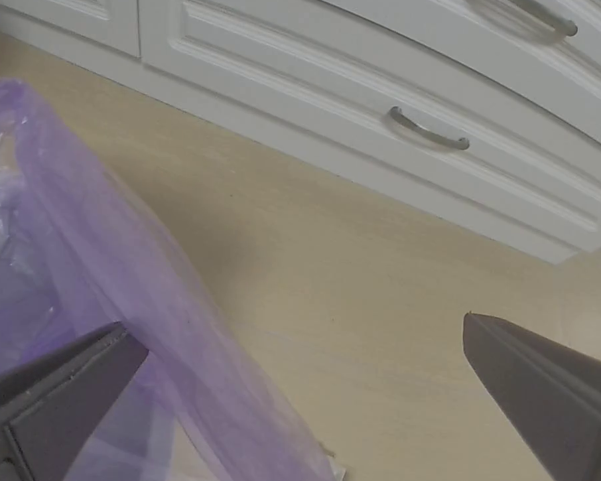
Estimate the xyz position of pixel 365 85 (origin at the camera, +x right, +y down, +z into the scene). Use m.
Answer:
(0.075, -0.174, 0.360)

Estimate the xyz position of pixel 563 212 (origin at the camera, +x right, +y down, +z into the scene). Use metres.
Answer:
(0.393, -0.022, 0.444)

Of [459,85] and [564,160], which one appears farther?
[564,160]

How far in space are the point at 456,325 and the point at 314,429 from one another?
247 millimetres

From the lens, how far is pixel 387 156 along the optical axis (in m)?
0.450

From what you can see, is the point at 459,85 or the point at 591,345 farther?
the point at 591,345

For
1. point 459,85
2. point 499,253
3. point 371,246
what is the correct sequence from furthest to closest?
1. point 499,253
2. point 371,246
3. point 459,85

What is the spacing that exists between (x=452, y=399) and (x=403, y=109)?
379mm

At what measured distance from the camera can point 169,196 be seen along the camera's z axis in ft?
1.463

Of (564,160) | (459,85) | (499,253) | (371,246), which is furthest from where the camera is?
(499,253)

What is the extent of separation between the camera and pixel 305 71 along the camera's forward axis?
36.5cm

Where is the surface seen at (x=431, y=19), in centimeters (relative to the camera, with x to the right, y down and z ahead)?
(12.6, -20.0, 26.5)

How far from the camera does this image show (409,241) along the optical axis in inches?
20.44

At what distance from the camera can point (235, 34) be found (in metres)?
0.345

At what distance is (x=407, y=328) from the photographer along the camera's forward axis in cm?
46.0

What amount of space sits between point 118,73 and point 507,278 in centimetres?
72.7

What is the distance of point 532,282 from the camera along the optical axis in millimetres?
553

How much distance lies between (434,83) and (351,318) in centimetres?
30.0

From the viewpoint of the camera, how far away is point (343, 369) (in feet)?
1.366

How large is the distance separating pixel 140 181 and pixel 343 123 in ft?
0.938

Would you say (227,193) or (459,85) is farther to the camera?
(227,193)

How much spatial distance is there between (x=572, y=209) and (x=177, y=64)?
2.000ft

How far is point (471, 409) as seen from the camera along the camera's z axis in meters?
0.433
